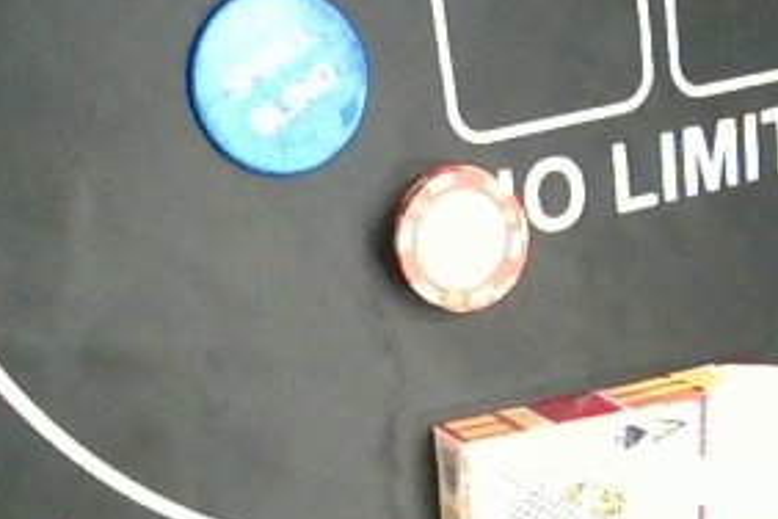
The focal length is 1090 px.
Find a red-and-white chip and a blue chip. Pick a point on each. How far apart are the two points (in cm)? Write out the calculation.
Red-and-white chip: at (462, 222), depth ≈ 31.1 cm
Blue chip: at (277, 70), depth ≈ 28.8 cm
Difference across the image ≈ 6.2 cm
Depth difference = 31.1 - 28.8 = 2.3 cm
Distance = √(difference across the image² + depth difference²) = √(6.2² + 2.3²) = 6.6 cm
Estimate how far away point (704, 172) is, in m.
0.356
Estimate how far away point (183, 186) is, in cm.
29.0
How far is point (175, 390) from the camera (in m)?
0.305
